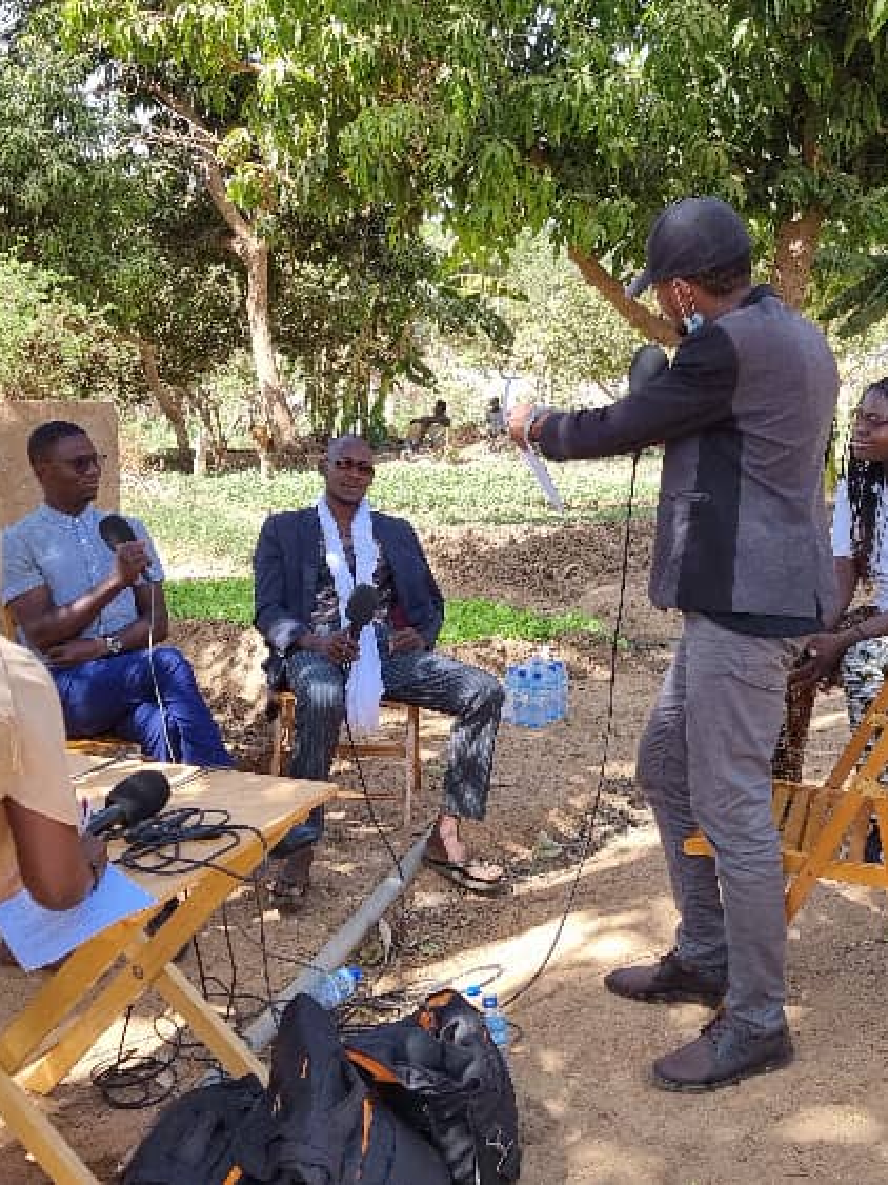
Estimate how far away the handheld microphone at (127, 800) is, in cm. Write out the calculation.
Opposite edges: (87, 833), (167, 776)
True size across the view: about 23.2 cm
Size in the image = sqrt((167 - 87)^2 + (833 - 776)^2) = 98 px
Focal length: about 1320 px
Distance from the camera = focal length * true size / size in the image = 1320 * 23.2 / 98 = 312.5 cm
